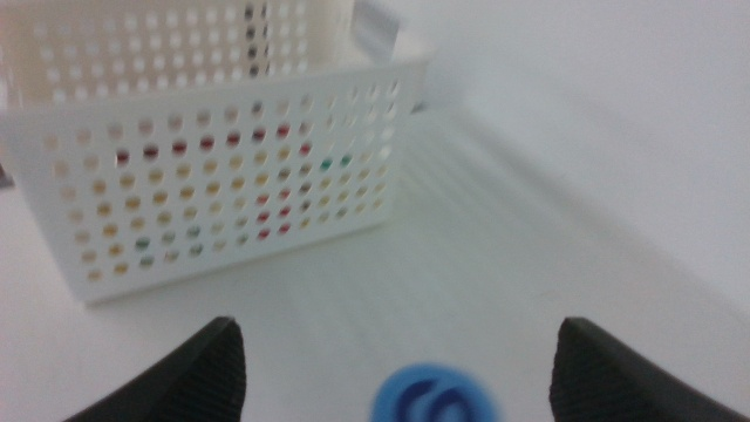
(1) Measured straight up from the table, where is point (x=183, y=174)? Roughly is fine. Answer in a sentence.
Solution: Its height is 4 inches.
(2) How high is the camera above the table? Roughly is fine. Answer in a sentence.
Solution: The camera is at 11 inches.
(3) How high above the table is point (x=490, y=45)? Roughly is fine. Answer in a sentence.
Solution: It's 3 inches up.
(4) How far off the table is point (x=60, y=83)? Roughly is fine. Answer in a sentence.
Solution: Its height is 3 inches.
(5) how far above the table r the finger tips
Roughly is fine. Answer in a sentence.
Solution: The tips are 7 inches up.
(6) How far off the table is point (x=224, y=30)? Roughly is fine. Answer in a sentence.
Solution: It's 4 inches up.
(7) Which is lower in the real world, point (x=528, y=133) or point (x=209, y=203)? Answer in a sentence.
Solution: Point (x=528, y=133) is lower.
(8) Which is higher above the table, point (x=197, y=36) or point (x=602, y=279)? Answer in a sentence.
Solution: It's point (x=197, y=36).
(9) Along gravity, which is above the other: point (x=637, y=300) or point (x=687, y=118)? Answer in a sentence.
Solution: It's point (x=687, y=118).
